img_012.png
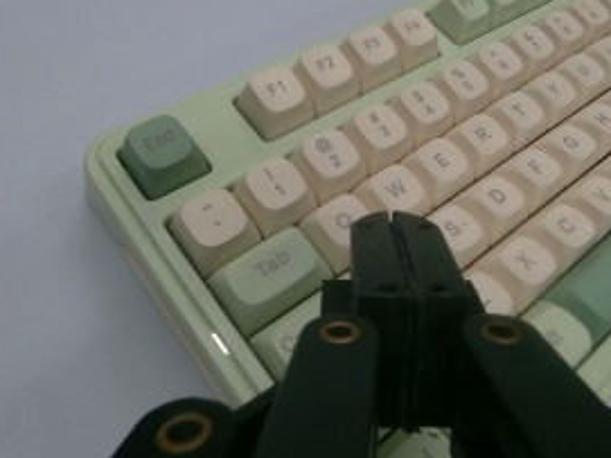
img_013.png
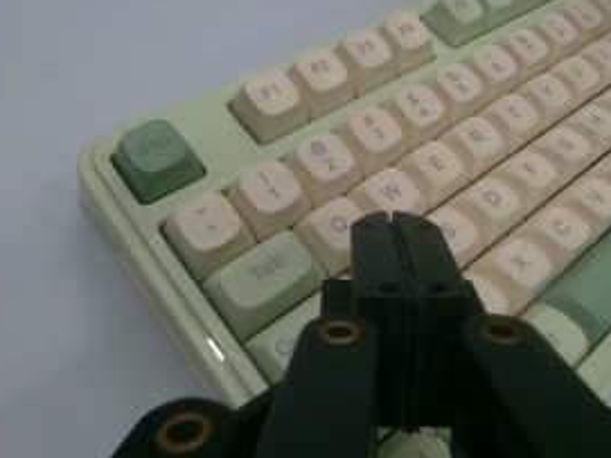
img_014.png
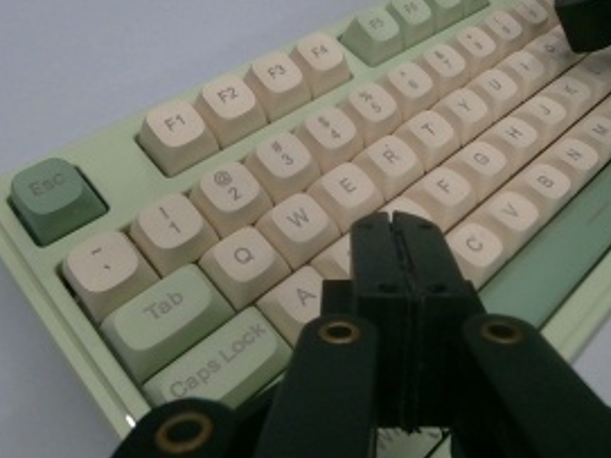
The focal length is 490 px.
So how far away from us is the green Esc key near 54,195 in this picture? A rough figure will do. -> About 130 mm
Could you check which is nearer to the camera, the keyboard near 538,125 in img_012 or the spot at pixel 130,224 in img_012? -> The spot at pixel 130,224 in img_012
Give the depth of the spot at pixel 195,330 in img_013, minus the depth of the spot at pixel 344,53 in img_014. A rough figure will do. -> -51 mm
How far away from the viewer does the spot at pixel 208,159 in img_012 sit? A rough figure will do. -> About 144 mm
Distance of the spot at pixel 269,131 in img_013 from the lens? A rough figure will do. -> About 147 mm
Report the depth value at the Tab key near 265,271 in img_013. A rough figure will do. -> About 122 mm
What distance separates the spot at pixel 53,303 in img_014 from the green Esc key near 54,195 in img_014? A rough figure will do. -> About 28 mm
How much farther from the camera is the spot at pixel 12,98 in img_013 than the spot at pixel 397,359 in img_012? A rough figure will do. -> 116 mm
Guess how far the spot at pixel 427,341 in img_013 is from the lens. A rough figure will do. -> About 75 mm
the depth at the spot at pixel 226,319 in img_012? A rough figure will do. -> About 121 mm
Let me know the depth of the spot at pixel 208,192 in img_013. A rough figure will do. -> About 138 mm
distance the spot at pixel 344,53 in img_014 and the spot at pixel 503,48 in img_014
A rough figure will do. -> About 68 mm
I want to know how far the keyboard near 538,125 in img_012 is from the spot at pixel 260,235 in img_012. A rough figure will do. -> About 99 mm
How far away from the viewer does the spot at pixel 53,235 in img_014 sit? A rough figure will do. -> About 132 mm
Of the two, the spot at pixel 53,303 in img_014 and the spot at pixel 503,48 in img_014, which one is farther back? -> The spot at pixel 503,48 in img_014
